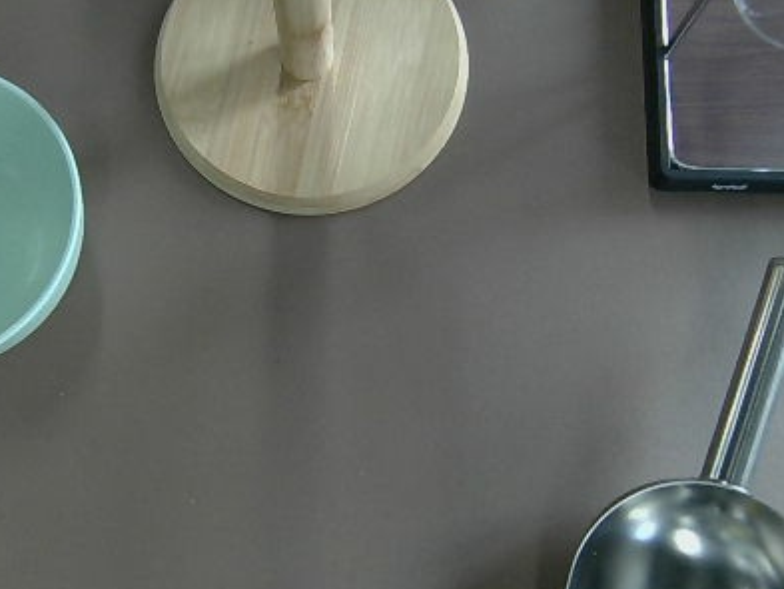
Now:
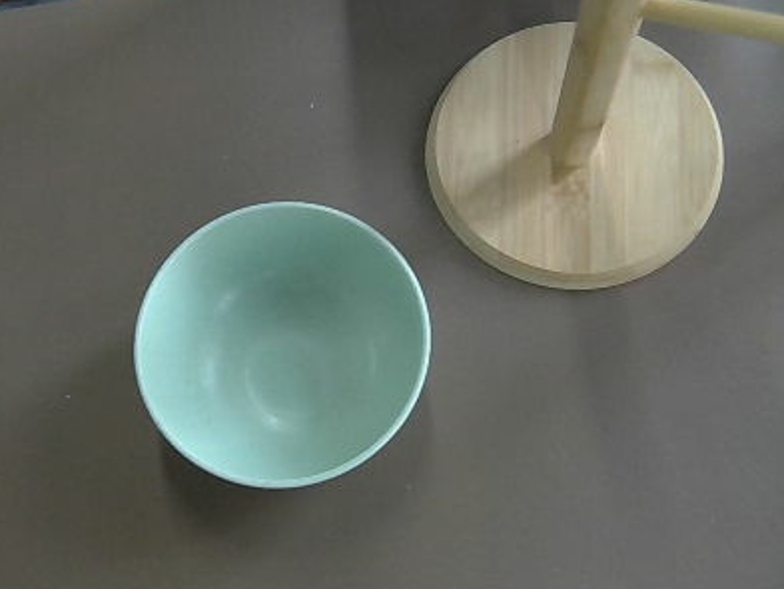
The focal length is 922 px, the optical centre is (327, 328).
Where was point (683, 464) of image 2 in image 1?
[349, 410]
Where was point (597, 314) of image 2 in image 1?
[298, 242]
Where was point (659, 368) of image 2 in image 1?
[348, 307]
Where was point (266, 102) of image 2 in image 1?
out of view
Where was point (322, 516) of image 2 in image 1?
out of view
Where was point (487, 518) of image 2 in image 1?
[136, 437]
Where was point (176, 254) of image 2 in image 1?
out of view
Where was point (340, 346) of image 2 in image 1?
[12, 234]
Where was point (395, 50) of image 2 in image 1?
out of view
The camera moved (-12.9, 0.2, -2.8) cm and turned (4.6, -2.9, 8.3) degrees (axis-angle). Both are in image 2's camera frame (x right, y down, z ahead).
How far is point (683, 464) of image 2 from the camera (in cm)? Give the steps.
Same point in image 1: (349, 410)
Lens distortion: small
Without the rotation = (349, 410) rotated by (-4.6, 2.9, -8.3) degrees = (413, 478)
Disparity in x = 413 − 683 = -270 px
Pixels from centre = 413 − 327 = 86 px
Depth = (focal length × move right − pixels from centre × move ahead) / disparity = (922 × (-12.9) − 86 × (-2.8)) / (-270) = (-11893.8 − (-240.8)) / (-270) = -11653 / (-270) = 43.2 cm
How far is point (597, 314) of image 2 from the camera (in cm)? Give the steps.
Same point in image 1: (298, 242)
Lens distortion: small
Without the rotation = (298, 242) rotated by (-4.6, 2.9, -8.3) degrees = (338, 318)
Disparity in x = 338 − 597 = -259 px
Pixels from centre = 338 − 327 = 11 px
Depth = (focal length × move right − pixels from centre × move ahead) / disparity = (922 × (-12.9) − 11 × (-2.8)) / (-259) = (-11893.8 − (-30.8)) / (-259) = -11863 / (-259) = 45.8 cm
